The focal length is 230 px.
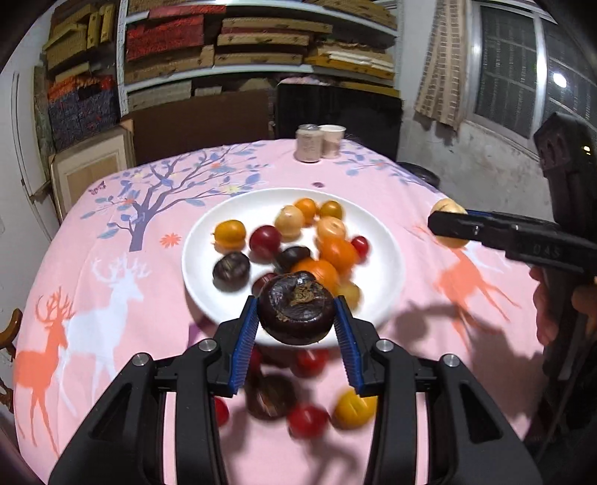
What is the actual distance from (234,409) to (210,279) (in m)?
0.138

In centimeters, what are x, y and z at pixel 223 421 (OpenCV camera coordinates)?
(-5.4, 13.3, 13.0)

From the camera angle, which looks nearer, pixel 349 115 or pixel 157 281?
pixel 157 281

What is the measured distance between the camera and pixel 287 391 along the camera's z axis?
5.85 inches

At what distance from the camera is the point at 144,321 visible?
0.197m

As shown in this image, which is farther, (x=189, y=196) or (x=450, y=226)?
(x=189, y=196)

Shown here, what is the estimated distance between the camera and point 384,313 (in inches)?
7.44

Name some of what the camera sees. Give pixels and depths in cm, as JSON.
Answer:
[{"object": "pink cloth", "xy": [112, 299], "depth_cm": 20.5}, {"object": "plate", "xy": [202, 239], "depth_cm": 26.6}]

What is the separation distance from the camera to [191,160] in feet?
1.763

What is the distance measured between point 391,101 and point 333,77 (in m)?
0.462

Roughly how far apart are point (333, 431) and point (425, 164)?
182.2 cm

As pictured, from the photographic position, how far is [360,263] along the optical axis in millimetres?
277

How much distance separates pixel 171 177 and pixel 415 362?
56.6 centimetres

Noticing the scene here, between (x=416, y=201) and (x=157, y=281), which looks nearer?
(x=157, y=281)

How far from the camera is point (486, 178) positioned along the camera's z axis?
1030 millimetres

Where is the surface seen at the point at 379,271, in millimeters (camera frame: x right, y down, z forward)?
(101, 30, 262)

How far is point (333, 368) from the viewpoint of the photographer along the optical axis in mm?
183

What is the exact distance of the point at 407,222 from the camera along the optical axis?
35.2 cm
